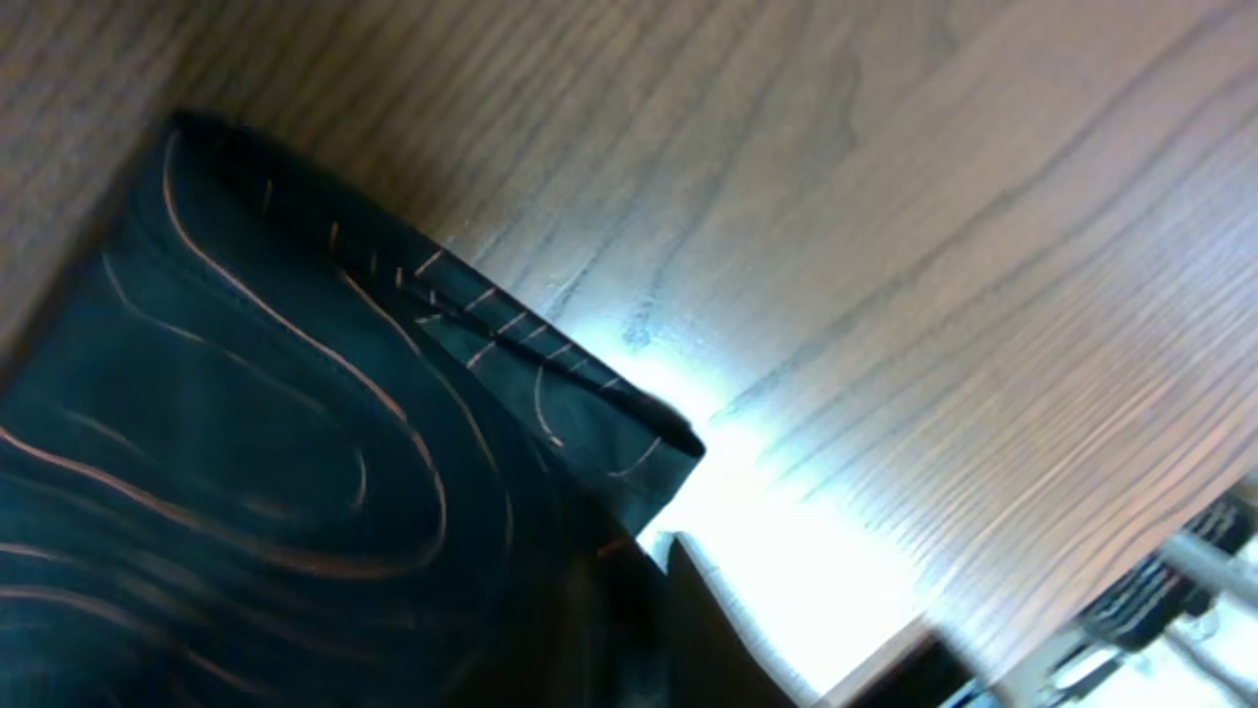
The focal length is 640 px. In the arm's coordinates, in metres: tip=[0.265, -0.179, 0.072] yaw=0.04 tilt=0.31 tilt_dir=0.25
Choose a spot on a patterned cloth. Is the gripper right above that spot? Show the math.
Patterned cloth: pixel (339, 474)
Spot straight below the gripper: (532, 377)
Gap right in the picture ~ -0.051 m
Gap up in the picture ~ -0.021 m
Picture right, in the arm's axes = (cos(yaw), sin(yaw)) = (cos(0.04), sin(0.04)) = (0.999, 0.040)
Picture up, in the arm's axes = (-sin(yaw), cos(yaw)) = (-0.040, 0.999)
Move = gap right * picture right + gap up * picture up = -0.051 * (0.999, 0.040) + (-0.021) * (-0.040, 0.999) = (-0.050, -0.023) m
Target = tip + move = (0.265, -0.179) + (-0.050, -0.023) = (0.215, -0.202) m
Length of the move = sqrt((-0.050)**2 + (-0.023)**2) = 0.055 m
Lined up (within 0.02 m)? 0.055 >= 0.02, so no
